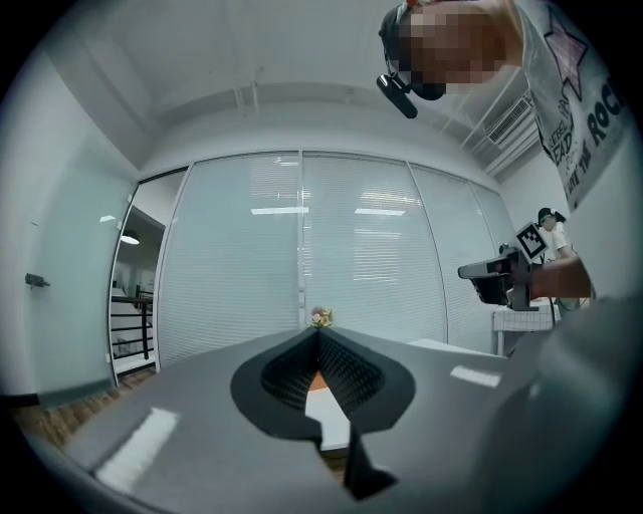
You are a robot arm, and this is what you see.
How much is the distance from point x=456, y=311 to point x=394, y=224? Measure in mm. 919 mm
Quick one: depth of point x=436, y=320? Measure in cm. 94.9 cm
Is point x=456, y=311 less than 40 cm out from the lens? No
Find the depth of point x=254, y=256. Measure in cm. 96.4 cm
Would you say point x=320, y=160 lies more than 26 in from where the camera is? Yes
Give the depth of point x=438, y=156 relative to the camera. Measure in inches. 60.2 in
